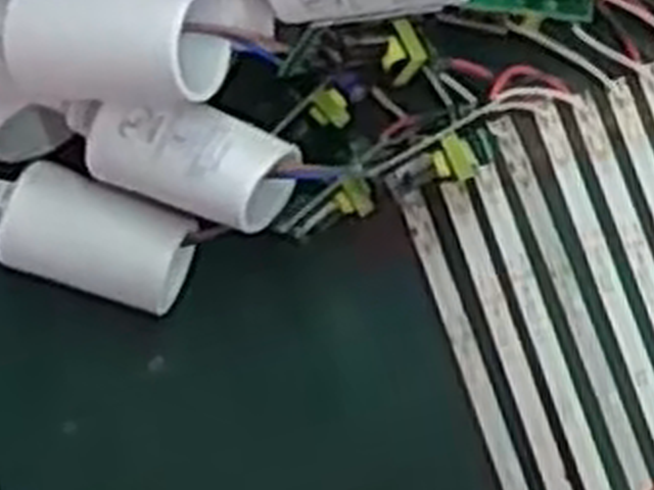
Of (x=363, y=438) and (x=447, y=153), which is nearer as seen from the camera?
(x=447, y=153)

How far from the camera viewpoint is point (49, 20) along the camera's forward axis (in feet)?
1.001

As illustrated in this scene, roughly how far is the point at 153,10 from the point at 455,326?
0.367 ft

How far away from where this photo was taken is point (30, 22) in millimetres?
307

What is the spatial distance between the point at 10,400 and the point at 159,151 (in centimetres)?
9.1

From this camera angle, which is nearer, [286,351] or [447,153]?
[447,153]

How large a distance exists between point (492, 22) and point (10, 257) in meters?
0.133

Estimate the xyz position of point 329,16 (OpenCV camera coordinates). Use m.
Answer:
(0.000, -0.051, 0.297)

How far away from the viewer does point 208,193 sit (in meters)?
0.310

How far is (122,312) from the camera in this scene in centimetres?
36.4

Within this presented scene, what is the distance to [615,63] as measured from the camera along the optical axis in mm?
342

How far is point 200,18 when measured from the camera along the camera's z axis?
308 millimetres

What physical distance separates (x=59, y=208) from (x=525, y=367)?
12.1 cm

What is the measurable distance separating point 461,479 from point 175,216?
0.097 m

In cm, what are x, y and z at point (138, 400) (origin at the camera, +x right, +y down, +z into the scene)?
(-4.8, 4.0, 36.3)

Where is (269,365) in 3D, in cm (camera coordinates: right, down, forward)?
(-1.4, 3.1, 35.8)

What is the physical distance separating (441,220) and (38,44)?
0.110 metres

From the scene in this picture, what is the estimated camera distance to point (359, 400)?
35.2cm

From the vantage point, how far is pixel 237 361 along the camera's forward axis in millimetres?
360

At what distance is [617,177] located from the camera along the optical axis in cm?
34.5

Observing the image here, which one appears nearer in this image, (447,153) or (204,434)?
(447,153)
